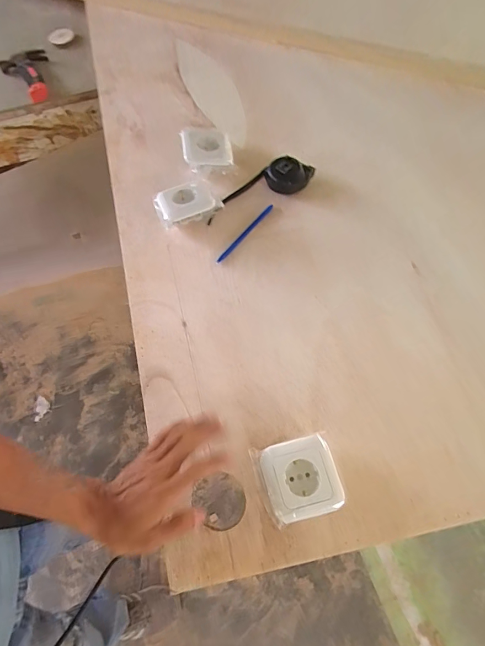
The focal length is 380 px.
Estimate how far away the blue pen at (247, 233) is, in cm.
59.6
